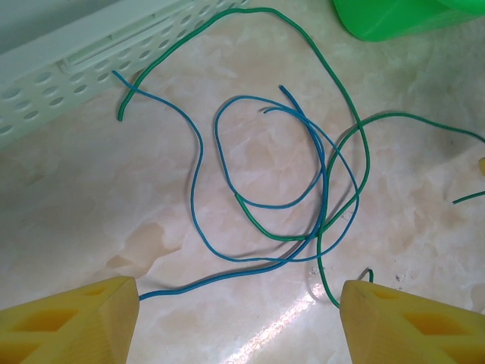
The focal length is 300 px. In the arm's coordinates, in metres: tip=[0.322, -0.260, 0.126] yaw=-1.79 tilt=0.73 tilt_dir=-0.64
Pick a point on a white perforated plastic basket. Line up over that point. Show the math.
White perforated plastic basket: at (115, 43)
Going straight down, the gripper lands at: (182, 268)
Gap right in the picture ≈ -0.047 m
Gap up in the picture ≈ 0.108 m
Picture right, in the arm's axes = (cos(yaw), sin(yaw)) = (cos(-1.79), sin(-1.79)) = (-0.217, -0.976)
Picture up, in the arm's axes = (-sin(yaw), cos(yaw)) = (0.976, -0.217)
Move = gap right × picture right + gap up × picture up = -0.047 × (-0.217, -0.976) + 0.108 × (0.976, -0.217) = (0.116, 0.022) m
New position = tip + move = (0.322, -0.260) + (0.116, 0.022) = (0.438, -0.238) m
Distance to move = √(0.116² + 0.022²) = 0.118 m
Already lined up (within 0.02 m)? 0.118 ≥ 0.02, so no
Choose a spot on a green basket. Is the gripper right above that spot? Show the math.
Green basket: at (374, 20)
Going straight down, the gripper lands at: (182, 268)
Gap right in the picture ≈ 0.141 m
Gap up in the picture ≈ 0.194 m
Picture right, in the arm's axes = (cos(yaw), sin(yaw)) = (cos(-1.79), sin(-1.79)) = (-0.217, -0.976)
Picture up, in the arm's axes = (-sin(yaw), cos(yaw)) = (0.976, -0.217)
Move = gap right × picture right + gap up × picture up = 0.141 × (-0.217, -0.976) + 0.194 × (0.976, -0.217) = (0.159, -0.180) m
New position = tip + move = (0.322, -0.260) + (0.159, -0.180) = (0.481, -0.440) m
Distance to move = √(0.159² + (-0.180)²) = 0.240 m
Lined up (within 0.02 m)? 0.240 ≥ 0.02, so no
